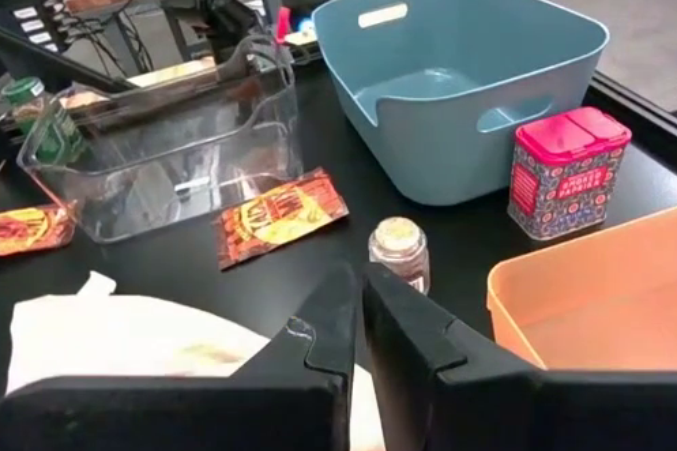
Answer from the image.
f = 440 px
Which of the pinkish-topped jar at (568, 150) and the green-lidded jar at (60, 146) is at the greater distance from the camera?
The green-lidded jar
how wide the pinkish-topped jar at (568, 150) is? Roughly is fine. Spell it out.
Seven centimetres
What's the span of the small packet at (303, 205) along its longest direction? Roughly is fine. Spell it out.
Twelve centimetres
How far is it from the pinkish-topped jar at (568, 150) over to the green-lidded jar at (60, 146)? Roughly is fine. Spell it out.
Forty-eight centimetres
